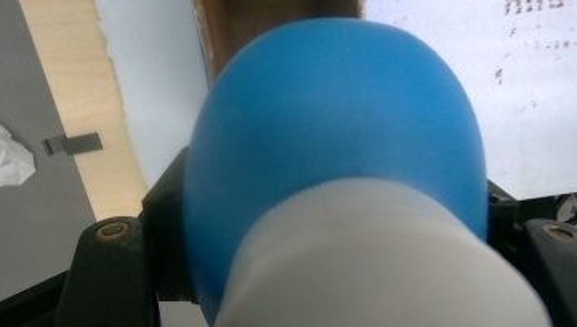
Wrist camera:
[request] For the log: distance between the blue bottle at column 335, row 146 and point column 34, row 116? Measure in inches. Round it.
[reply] 48
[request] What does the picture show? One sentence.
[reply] A close-up of a rounded blue object with a pale top sits between black gripper fingers, above a surface with wood and light-coloured sheets.
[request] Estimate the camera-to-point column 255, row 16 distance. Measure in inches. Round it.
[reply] 14
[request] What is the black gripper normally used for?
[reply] It is used for grasping and holding objects.
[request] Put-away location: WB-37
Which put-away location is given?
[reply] The put-away location is WB-37.
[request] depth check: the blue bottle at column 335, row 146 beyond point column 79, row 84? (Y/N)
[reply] N
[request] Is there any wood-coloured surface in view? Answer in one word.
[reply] Yes
